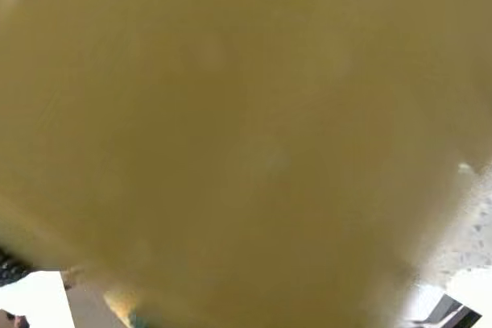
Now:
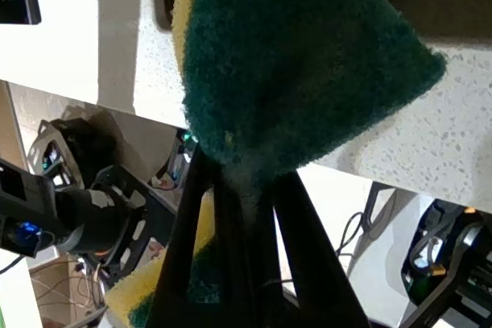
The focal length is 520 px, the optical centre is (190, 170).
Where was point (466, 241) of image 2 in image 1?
out of view
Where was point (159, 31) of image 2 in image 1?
hidden
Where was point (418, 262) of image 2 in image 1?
hidden
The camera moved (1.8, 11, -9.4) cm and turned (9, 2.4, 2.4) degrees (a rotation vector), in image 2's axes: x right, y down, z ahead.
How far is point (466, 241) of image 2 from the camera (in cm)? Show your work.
Same point in image 1: out of view, so can't triangulate
Depth by eye ≈ 103.4 cm
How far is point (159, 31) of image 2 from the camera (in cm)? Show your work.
Same point in image 1: hidden, so can't triangulate
Depth by eye ≈ 53.0 cm
